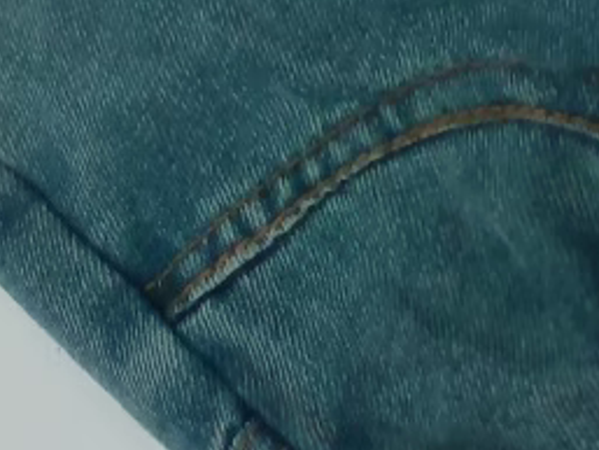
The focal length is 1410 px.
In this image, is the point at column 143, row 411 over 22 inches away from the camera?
no

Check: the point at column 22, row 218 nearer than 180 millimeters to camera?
no

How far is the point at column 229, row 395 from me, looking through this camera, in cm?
23.5 centimeters

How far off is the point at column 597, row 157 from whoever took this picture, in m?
0.208 meters

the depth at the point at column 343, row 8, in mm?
226 millimeters

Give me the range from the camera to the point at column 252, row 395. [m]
0.233 meters

